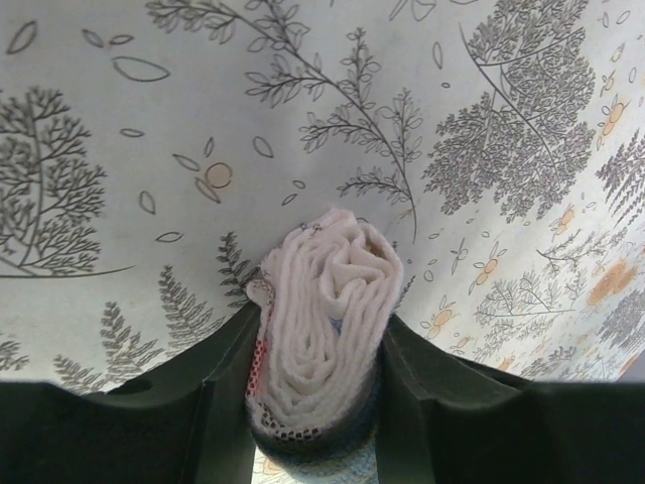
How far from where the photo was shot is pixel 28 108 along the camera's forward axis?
0.279 ft

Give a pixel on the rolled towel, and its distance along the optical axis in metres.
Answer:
(331, 287), 0.115 metres

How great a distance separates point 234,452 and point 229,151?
71 mm

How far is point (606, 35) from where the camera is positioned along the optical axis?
6.84 inches

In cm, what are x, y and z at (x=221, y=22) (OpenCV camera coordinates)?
(-2.2, -4.8, 9.6)

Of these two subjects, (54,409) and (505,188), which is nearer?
(54,409)

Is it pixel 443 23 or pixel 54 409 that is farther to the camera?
pixel 443 23

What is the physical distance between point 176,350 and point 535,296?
0.781 ft

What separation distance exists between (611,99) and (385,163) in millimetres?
134

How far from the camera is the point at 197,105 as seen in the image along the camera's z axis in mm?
102

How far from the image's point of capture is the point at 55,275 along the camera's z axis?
10.6 centimetres

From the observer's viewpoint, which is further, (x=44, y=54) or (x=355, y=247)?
(x=355, y=247)

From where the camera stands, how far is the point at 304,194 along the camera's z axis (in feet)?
0.440

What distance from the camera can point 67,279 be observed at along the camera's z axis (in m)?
0.108

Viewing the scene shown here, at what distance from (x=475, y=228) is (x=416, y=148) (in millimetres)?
66

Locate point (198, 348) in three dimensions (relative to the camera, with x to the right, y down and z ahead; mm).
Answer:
(-27, 23, 95)

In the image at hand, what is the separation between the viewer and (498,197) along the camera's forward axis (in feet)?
0.638

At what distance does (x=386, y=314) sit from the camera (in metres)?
0.111
